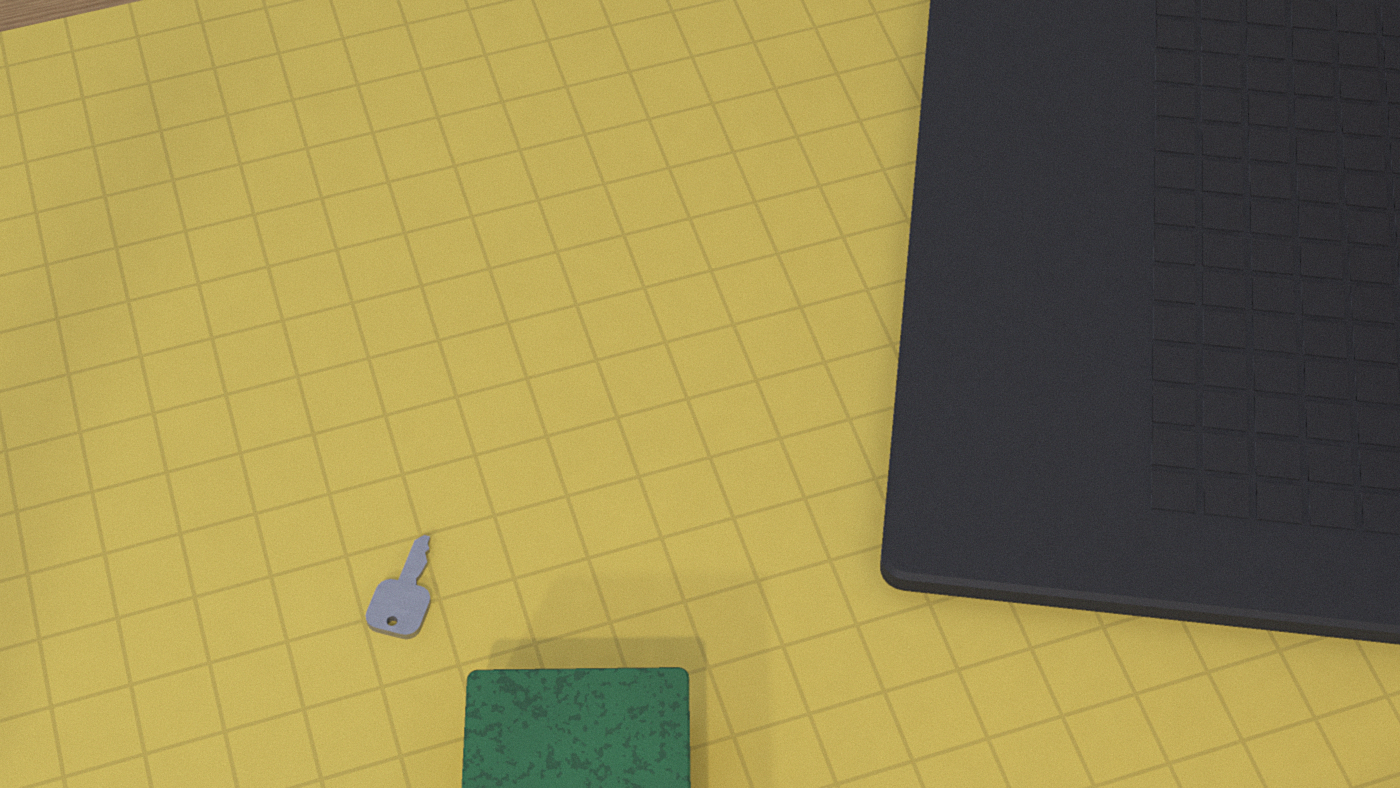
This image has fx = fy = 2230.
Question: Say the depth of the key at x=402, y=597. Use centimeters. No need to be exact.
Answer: 80 cm.

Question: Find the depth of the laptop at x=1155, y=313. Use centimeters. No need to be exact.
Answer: 86 cm.

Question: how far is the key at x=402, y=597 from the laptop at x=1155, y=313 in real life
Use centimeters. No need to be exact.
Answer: 31 cm.

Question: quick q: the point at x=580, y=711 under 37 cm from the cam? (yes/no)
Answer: No.

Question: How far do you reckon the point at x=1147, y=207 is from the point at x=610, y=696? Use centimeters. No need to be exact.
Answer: 31 cm.

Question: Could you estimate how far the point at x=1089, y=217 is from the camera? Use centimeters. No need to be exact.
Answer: 89 cm.

